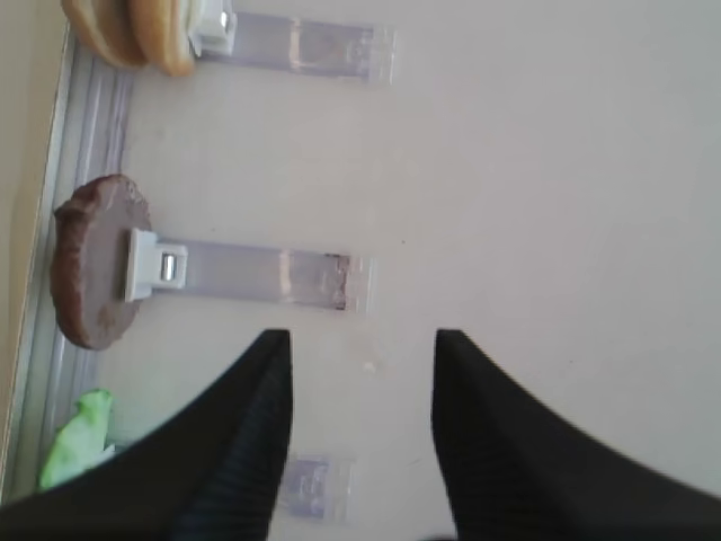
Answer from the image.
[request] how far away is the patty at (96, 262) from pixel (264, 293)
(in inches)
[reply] 4 inches
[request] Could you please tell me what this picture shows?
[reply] It shows a close view of a pale surface with toy-like food pieces beside clear plastic strips, and two dark gripper fingers at the bottom.
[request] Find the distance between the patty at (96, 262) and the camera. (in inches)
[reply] 11 inches
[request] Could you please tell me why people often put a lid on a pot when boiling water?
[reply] A lid keeps heat in, so the water boils sooner.
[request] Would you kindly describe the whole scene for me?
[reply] Along the left side are a tan bun-like piece, a brown patty-like disc and a bright green leafy-looking piece, with clear plastic strips extending to the right and white fittings at some of them. The right side is mostly a bare, pale surface. Two blurry dark gripper fingers reach in from the bottom edge.
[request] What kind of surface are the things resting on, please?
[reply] They are on a plain, pale grey or off-white surface.
